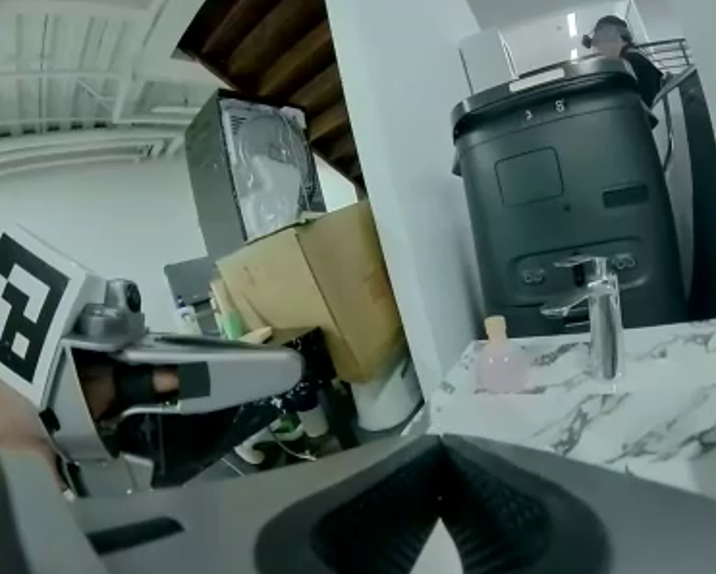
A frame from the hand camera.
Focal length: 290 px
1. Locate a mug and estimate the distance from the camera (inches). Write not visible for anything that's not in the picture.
not visible
2. Can you see a bottle? Reply YES or NO.
YES
3. Which would the camera see as farther away: the surface at (572, 414) or the surface at (408, 308)?
surface at (408, 308)
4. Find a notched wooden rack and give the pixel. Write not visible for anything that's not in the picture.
not visible
